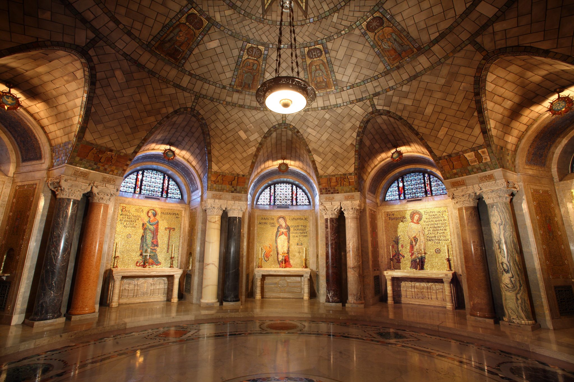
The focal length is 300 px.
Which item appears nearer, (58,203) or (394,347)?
(394,347)

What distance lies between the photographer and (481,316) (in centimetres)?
814

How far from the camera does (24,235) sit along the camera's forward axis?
311 inches

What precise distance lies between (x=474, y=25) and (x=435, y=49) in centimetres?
99

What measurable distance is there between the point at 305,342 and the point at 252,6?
8.67m

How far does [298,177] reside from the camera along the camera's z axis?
14.1m

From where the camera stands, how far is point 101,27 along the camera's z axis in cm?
697

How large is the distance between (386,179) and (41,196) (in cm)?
1219

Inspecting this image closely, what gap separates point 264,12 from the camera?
27.6ft

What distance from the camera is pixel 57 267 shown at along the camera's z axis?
24.9ft

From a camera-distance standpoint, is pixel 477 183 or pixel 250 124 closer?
pixel 477 183

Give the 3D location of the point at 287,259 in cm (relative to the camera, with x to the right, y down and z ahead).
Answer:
(3, 310, 1339)

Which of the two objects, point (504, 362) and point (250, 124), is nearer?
point (504, 362)

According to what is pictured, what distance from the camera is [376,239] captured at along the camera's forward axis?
12.6 metres

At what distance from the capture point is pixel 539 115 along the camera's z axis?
8.21 m

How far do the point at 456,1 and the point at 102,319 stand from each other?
1181 cm

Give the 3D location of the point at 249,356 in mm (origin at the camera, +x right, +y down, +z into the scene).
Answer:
(-696, 3070, 5508)

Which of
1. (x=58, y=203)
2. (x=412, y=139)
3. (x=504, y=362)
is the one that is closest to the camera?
(x=504, y=362)

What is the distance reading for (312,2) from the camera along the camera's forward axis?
825cm

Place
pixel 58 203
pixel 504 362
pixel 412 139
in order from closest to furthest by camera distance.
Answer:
pixel 504 362 → pixel 58 203 → pixel 412 139

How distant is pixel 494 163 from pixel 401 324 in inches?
203

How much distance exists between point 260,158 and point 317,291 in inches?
240

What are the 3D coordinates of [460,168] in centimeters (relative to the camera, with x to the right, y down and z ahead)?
(519, -67, 895)
